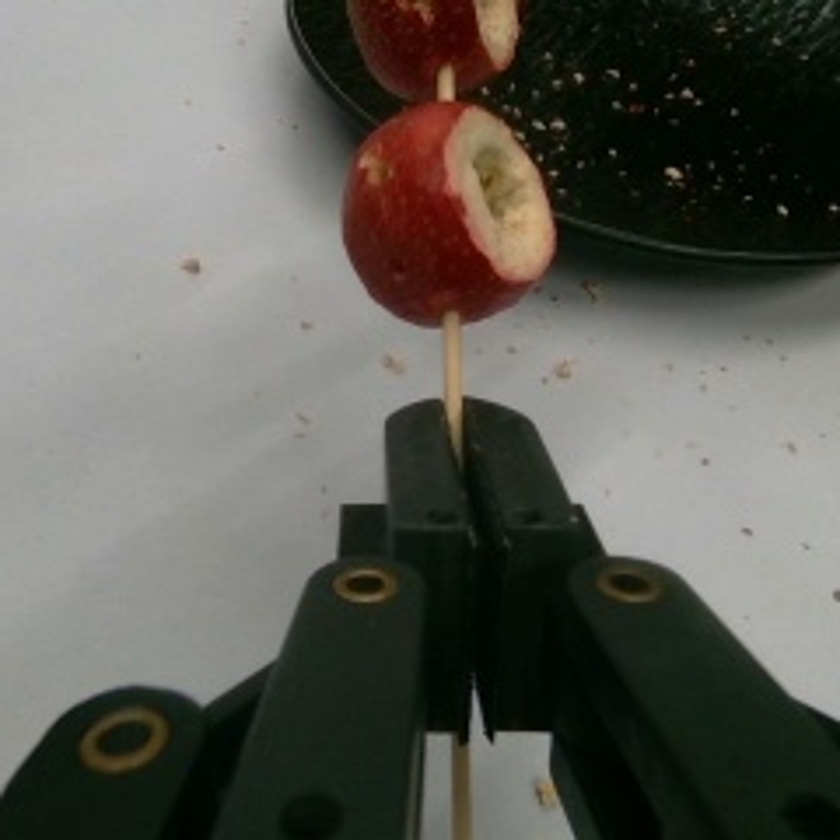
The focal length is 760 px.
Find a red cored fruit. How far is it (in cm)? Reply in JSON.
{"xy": [449, 222], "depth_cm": 8.2}
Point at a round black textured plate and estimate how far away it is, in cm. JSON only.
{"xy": [754, 131], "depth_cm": 22.3}
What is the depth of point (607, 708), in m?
0.061
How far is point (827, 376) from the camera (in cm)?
17.9
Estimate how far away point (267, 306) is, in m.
0.175
